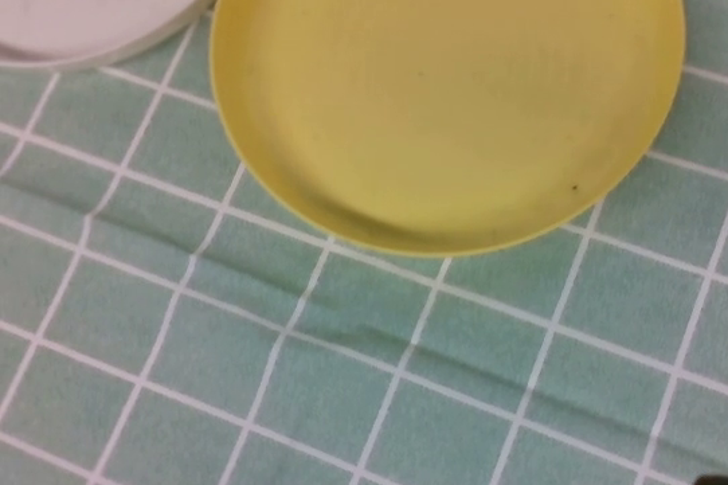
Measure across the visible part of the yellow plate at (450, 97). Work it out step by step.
Physical span ≈ 17.9 cm
Opposite edges: (220, 116), (666, 116)
Span in pixels = 666 - 220 = 446 px
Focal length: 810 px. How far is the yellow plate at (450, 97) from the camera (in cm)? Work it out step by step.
Depth = focal length · physical span / span in pixels = 810 · 17.9 / 446 = 32.5 cm
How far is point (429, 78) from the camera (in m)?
0.349
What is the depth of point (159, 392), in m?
0.332
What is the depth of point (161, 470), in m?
0.326
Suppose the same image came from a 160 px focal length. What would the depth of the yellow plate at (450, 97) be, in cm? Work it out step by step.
Depth = focal length · physical span / span in pixels = 160 · 17.9 / 446 = 6.4 cm
